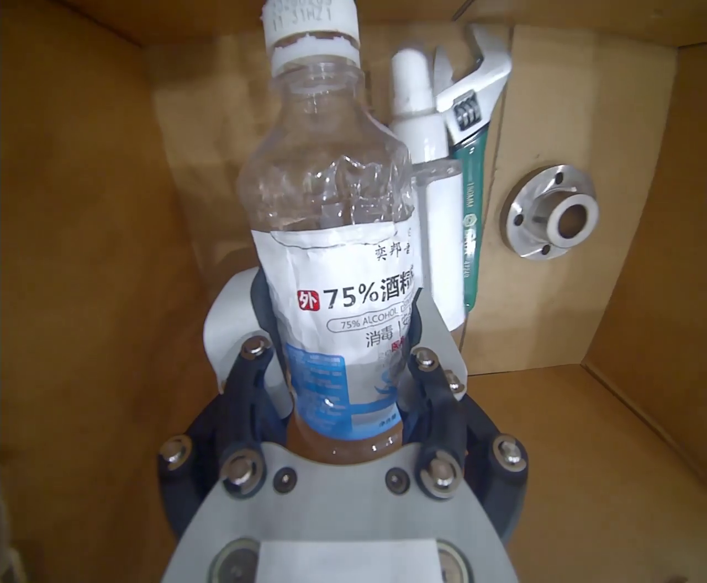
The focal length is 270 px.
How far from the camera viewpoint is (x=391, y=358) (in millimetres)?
110

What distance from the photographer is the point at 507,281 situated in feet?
0.59

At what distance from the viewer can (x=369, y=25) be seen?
117mm

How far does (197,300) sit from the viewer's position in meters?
0.16

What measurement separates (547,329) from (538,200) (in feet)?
0.34

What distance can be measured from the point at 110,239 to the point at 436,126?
0.14 metres

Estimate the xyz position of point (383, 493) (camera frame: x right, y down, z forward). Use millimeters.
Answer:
(9, 42, 54)

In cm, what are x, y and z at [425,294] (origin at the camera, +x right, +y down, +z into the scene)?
(3.8, 0.0, 12.2)

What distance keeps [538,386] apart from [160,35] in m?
0.31

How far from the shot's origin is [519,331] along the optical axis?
0.641 ft

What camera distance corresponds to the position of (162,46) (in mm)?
115

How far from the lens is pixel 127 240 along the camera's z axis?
0.11 metres

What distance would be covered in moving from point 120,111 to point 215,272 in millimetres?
89

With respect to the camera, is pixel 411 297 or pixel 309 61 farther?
pixel 411 297

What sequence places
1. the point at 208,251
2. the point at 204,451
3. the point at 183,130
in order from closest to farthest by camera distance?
the point at 204,451
the point at 183,130
the point at 208,251

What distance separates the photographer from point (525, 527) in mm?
122

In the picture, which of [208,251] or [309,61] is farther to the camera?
[208,251]
